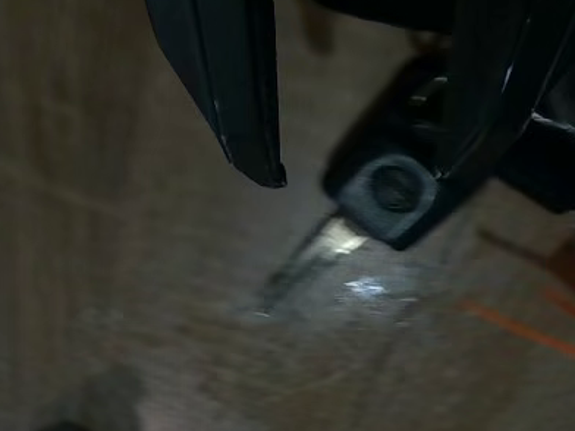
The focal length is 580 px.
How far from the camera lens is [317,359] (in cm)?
18.1

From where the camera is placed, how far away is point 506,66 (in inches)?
2.96

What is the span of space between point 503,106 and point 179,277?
0.397ft

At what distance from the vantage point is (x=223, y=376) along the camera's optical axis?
0.194 m

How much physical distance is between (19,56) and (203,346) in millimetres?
100

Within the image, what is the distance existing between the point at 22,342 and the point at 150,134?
103 mm

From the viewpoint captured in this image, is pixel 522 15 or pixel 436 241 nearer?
pixel 522 15

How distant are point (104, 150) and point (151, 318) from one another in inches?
2.26

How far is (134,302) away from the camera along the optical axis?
0.617ft

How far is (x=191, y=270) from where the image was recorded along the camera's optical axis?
0.176 m

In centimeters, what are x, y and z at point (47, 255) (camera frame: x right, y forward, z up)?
(-7.6, 18.8, -1.3)

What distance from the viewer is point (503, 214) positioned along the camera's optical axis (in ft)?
0.473

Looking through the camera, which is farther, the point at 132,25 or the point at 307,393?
the point at 307,393

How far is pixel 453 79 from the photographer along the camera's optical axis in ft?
0.315

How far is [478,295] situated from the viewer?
156mm

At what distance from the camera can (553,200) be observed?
0.430 ft

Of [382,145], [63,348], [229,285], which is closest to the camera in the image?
[382,145]

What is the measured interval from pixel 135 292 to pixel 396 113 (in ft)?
0.334

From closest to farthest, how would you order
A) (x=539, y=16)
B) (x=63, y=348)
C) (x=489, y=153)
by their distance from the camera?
1. (x=539, y=16)
2. (x=489, y=153)
3. (x=63, y=348)

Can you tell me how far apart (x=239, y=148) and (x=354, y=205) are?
0.059 meters

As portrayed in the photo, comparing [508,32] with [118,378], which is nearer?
[508,32]

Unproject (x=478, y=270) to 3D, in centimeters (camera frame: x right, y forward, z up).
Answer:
(5.1, 15.3, -1.5)

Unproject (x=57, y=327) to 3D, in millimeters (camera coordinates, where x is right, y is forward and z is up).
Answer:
(-79, 202, -39)
